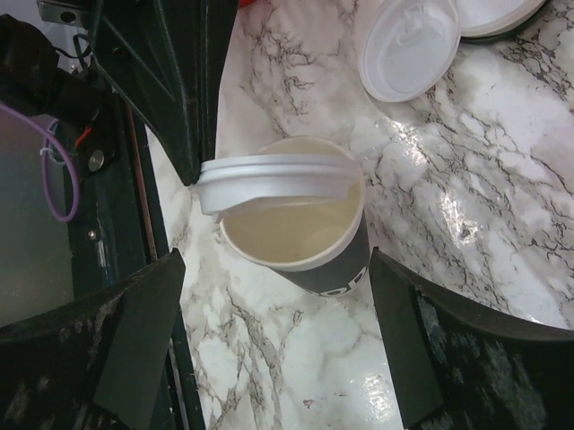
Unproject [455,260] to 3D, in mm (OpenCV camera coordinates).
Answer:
(123, 32, 261)

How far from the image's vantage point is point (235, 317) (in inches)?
13.13

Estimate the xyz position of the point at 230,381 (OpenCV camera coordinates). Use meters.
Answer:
(-0.055, 0.151, 0.322)

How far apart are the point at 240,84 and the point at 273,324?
26.0 centimetres

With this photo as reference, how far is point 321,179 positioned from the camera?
151 mm

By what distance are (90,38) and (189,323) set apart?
273 millimetres

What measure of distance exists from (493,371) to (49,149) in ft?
2.10

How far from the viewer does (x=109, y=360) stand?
9.1 cm

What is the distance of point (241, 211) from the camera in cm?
16.1

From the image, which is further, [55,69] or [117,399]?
[55,69]

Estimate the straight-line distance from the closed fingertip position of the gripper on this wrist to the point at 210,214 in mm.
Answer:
43

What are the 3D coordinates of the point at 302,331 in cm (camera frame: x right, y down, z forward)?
(1.1, 9.9, 30.1)

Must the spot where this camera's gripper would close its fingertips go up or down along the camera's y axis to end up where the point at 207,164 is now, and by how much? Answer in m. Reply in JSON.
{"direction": "up", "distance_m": 0.043}

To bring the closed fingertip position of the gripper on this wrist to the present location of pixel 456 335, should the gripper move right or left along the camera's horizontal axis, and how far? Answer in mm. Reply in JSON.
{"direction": "right", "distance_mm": 42}

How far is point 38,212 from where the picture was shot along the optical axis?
20.37 inches

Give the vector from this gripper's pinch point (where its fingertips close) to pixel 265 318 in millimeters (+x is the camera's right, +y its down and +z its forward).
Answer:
(-15, 73, 170)

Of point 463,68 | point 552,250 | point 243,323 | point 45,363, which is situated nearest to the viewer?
point 45,363

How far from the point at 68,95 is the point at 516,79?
0.50 meters

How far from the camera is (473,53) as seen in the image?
0.29 meters

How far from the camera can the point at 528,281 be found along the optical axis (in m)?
0.24

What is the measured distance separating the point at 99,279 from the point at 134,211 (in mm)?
94

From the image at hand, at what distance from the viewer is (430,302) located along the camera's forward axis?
9.2cm

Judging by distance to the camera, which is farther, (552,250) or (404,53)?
(404,53)

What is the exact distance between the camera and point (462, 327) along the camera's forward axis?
0.07 metres

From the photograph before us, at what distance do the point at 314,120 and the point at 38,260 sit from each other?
437mm

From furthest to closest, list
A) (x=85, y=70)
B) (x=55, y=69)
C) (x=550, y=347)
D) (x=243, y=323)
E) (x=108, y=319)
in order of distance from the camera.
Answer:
(x=85, y=70) > (x=55, y=69) > (x=243, y=323) > (x=108, y=319) > (x=550, y=347)
